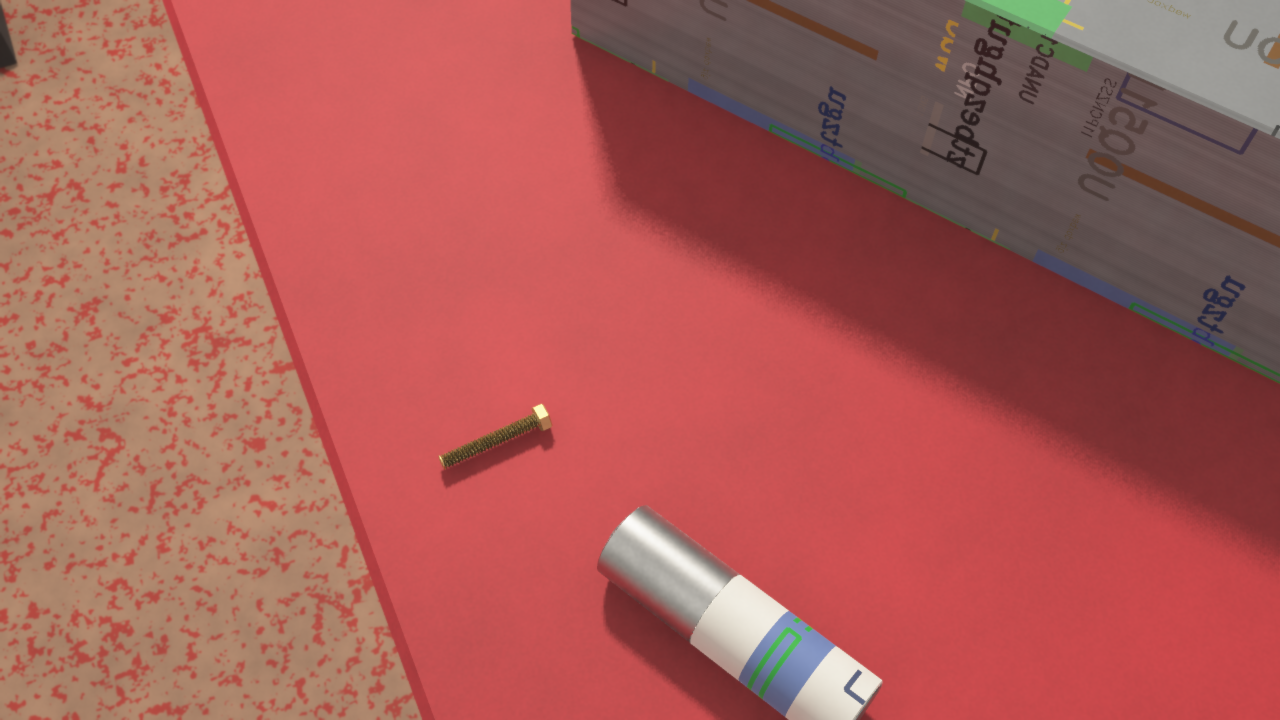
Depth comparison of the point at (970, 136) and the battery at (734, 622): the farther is the point at (970, 136).
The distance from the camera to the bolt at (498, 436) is 242 mm.
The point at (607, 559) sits 221 mm from the camera.
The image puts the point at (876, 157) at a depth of 272 mm.
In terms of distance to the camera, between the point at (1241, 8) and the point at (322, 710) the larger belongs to the point at (322, 710).
